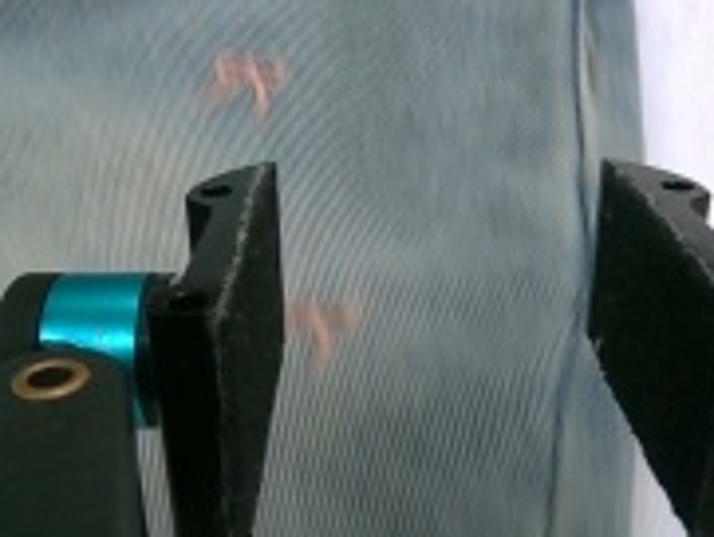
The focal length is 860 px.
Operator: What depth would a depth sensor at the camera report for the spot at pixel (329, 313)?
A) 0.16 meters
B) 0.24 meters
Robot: A)
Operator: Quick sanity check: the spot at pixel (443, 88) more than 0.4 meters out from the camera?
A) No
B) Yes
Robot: A)
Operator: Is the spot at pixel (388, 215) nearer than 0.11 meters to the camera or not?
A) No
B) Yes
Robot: A)
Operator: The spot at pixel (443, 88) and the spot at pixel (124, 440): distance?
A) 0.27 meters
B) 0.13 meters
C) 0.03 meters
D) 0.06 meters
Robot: B)
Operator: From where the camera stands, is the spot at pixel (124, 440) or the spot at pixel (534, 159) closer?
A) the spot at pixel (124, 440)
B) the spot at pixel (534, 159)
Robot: A)
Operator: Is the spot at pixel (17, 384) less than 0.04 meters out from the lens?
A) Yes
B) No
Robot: B)
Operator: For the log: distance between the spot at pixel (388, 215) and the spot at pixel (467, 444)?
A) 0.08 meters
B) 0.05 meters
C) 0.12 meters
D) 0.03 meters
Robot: B)
